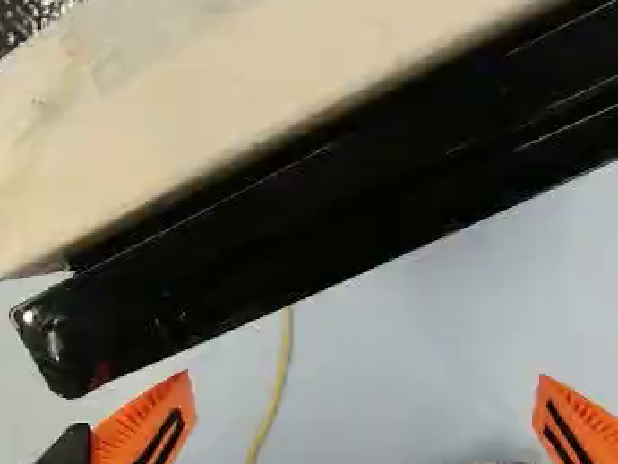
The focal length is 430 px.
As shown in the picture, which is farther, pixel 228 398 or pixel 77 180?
pixel 228 398

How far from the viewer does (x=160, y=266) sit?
12.9 centimetres

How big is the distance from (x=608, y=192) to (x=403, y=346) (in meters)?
0.517

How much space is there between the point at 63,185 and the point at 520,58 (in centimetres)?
13.0

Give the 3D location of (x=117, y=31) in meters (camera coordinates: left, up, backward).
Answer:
(0.051, 0.053, -0.131)

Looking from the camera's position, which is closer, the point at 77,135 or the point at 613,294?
the point at 77,135

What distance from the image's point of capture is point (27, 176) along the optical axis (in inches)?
5.50

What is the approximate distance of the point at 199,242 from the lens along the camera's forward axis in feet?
0.415

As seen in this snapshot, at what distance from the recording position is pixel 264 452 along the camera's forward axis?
978 mm

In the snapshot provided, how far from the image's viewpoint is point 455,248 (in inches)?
34.02

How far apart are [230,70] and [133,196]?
0.044m

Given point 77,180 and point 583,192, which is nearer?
point 77,180

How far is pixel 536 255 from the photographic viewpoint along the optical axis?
0.833m

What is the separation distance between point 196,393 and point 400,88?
3.318 ft

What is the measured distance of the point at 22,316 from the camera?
13.4 cm

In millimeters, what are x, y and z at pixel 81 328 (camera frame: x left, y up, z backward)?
(66, -29, -132)

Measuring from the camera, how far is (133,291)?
13.1 centimetres

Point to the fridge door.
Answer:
[489, 122]
